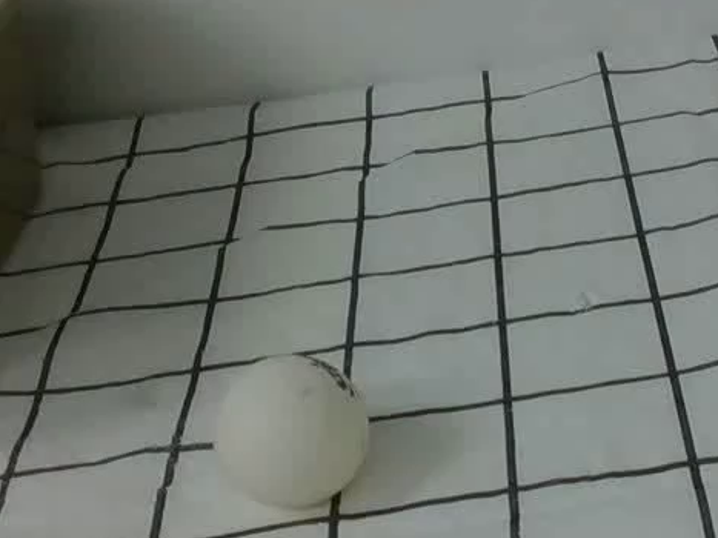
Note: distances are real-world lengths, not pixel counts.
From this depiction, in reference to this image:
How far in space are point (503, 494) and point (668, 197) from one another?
0.506 feet

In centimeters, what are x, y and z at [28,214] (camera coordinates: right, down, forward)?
(-12.3, -1.9, 55.7)

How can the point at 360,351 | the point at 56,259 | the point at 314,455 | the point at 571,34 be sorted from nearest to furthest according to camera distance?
1. the point at 314,455
2. the point at 360,351
3. the point at 56,259
4. the point at 571,34

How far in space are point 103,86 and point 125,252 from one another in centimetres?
12.0

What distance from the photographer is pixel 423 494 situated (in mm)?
371

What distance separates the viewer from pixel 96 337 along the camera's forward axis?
474mm

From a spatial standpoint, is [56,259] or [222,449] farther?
[56,259]

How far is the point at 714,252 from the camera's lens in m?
0.439

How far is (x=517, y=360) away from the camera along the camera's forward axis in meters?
0.413

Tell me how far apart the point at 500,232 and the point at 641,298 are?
0.222 ft

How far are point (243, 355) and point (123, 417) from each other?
0.135 ft

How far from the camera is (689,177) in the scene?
48.2 cm

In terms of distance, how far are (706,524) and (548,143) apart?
0.218m

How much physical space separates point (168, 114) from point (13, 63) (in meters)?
0.100

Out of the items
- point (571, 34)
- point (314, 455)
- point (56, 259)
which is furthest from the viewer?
point (571, 34)

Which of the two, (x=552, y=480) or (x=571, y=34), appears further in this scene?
(x=571, y=34)

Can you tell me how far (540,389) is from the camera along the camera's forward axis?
0.399 metres

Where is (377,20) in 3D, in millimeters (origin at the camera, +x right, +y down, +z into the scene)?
(8, -101, 586)

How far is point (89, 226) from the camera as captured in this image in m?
0.543

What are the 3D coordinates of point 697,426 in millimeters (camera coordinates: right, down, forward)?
(91, 42, 369)

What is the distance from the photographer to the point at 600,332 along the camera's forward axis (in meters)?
0.416

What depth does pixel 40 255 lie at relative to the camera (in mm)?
531

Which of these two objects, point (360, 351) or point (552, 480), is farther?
point (360, 351)
